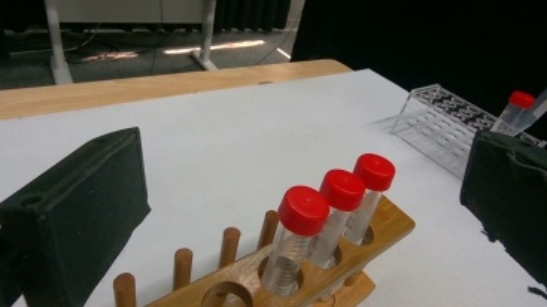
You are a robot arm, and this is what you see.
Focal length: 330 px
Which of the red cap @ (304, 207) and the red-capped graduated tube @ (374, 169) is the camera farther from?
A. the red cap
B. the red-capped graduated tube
B.
